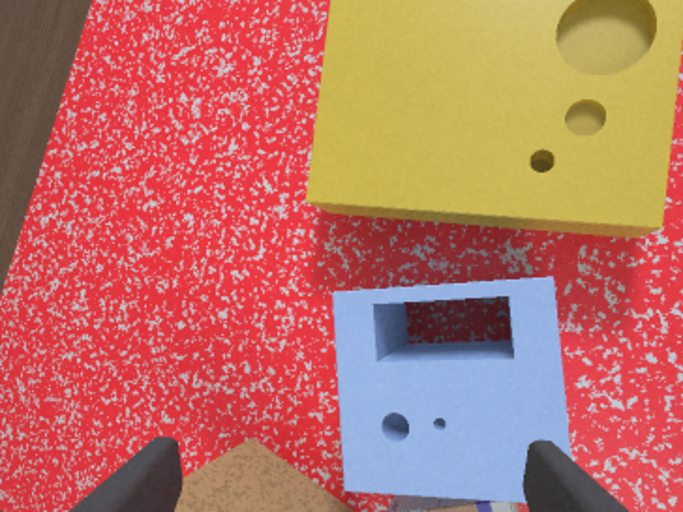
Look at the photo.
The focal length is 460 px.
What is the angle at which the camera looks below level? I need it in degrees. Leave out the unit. 70
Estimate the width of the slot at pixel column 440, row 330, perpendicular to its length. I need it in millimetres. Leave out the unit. 24
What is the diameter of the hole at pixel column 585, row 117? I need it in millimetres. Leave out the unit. 17
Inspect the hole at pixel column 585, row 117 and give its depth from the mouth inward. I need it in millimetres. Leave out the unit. 5
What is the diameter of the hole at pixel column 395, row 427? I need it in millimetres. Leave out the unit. 12
